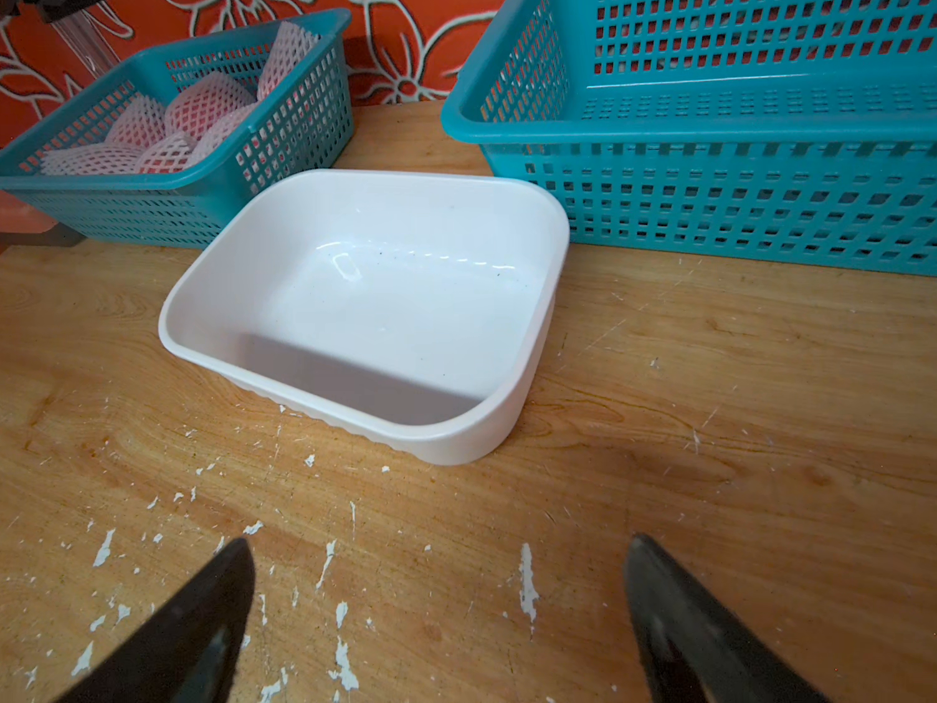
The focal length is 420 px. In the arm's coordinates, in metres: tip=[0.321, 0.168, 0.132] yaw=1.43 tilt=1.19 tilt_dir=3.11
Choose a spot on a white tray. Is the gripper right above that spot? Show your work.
White tray: pixel (364, 299)
Spot straight below the gripper: (511, 630)
Offset right in the picture ≈ -0.095 m
Offset up in the picture ≈ 0.201 m
Picture right, in the arm's axes = (cos(yaw), sin(yaw)) = (cos(1.43), sin(1.43)) = (0.140, 0.990)
Picture up, in the arm's axes = (-sin(yaw), cos(yaw)) = (-0.990, 0.140)
Move = offset right × picture right + offset up × picture up = -0.095 × (0.140, 0.990) + 0.201 × (-0.990, 0.140) = (-0.212, -0.066) m
Goal = tip + move = (0.321, 0.168) + (-0.212, -0.066) = (0.109, 0.102) m
Distance to move = √((-0.212)² + (-0.066)²) = 0.222 m
Lined up (within 0.02 m)? 0.222 ≥ 0.02, so no
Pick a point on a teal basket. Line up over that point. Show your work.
Teal basket: pixel (772, 135)
Spot straight below the gripper: (511, 630)
Offset right in the picture ≈ 0.134 m
Offset up in the picture ≈ 0.143 m
Picture right, in the arm's axes = (cos(yaw), sin(yaw)) = (cos(1.43), sin(1.43)) = (0.140, 0.990)
Picture up, in the arm's axes = (-sin(yaw), cos(yaw)) = (-0.990, 0.140)
Move = offset right × picture right + offset up × picture up = 0.134 × (0.140, 0.990) + 0.143 × (-0.990, 0.140) = (-0.123, 0.153) m
Goal = tip + move = (0.321, 0.168) + (-0.123, 0.153) = (0.198, 0.321) m
Distance to move = √((-0.123)² + 0.153²) = 0.196 m
Lined up to begin with (within 0.02 m)? 0.196 ≥ 0.02, so no
